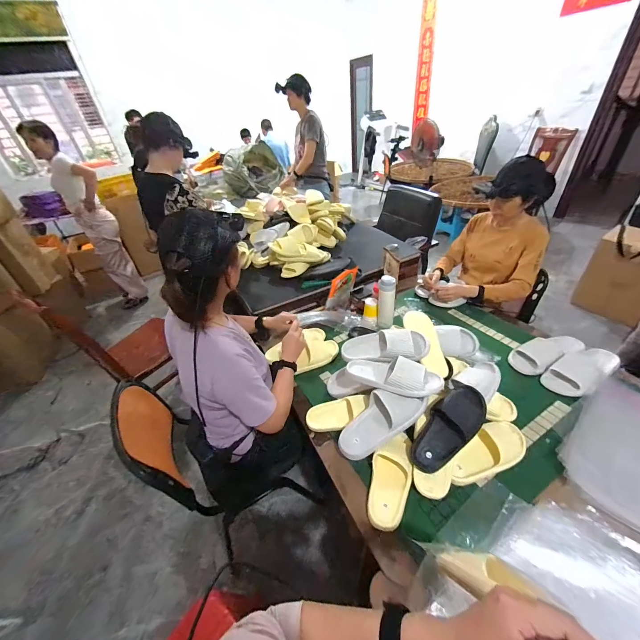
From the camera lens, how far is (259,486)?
3.096ft

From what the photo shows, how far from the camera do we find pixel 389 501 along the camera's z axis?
0.663 meters

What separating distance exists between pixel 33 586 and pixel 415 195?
2.484 m

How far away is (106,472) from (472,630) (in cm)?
161.7

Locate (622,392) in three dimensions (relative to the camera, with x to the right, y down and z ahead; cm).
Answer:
(80.6, 19.3, 75.5)

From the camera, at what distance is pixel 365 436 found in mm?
739

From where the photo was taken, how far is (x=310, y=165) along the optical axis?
2.140 metres

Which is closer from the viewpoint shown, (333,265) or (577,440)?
(577,440)

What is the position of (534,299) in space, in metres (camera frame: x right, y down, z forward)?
(0.908, -0.088, 1.203)

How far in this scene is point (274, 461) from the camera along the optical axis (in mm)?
973

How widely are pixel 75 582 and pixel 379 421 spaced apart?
1319 millimetres

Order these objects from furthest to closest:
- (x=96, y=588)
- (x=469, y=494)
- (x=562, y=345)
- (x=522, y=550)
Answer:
(x=96, y=588) → (x=562, y=345) → (x=469, y=494) → (x=522, y=550)

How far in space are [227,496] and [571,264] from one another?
2552 mm

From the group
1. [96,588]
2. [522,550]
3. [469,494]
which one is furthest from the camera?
[96,588]

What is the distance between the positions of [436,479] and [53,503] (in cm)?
164.7

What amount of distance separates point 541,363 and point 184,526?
146.0cm

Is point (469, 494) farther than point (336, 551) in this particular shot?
No

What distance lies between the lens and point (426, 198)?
1.677 m

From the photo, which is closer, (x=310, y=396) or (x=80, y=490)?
(x=310, y=396)

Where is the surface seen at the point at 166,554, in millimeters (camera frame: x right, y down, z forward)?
(-600, 915, 1108)

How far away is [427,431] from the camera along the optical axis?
713 mm

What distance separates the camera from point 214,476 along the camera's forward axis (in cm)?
91.8

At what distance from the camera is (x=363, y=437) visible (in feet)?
2.424
